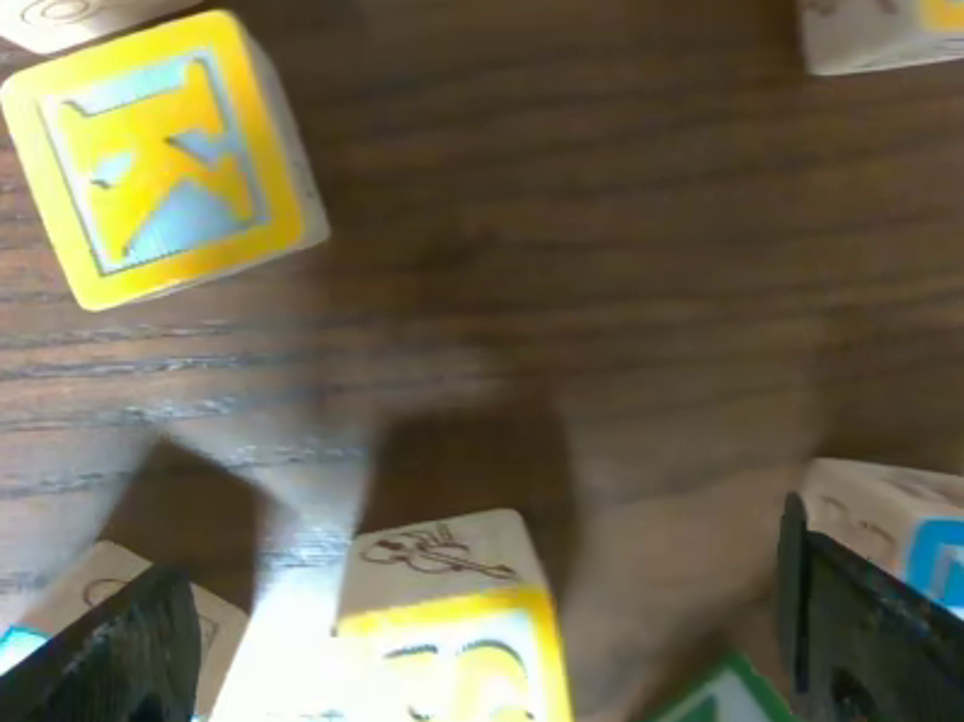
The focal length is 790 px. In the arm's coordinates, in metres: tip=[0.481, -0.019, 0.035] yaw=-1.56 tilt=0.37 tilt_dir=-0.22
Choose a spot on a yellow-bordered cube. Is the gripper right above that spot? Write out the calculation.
Yellow-bordered cube: pixel (429, 614)
Going straight down, the gripper lands at: (462, 582)
Error right in the image ~ -0.004 m
Error up in the image ~ -0.004 m
Image right, in the arm's axes = (cos(yaw), sin(yaw)) = (cos(-1.56), sin(-1.56)) = (0.011, -1.000)
Image up, in the arm's axes = (-sin(yaw), cos(yaw)) = (1.000, 0.011)
Move = error right * image right + error up * image up = -0.004 * (0.011, -1.000) + (-0.004) * (1.000, 0.011) = (-0.004, 0.004) m
New position = tip + move = (0.481, -0.019) + (-0.004, 0.004) = (0.477, -0.015) m
Distance to move = sqrt((-0.004)**2 + 0.004**2) = 0.006 m
Lined up (within 0.02 m)? 0.006 < 0.02, so yes
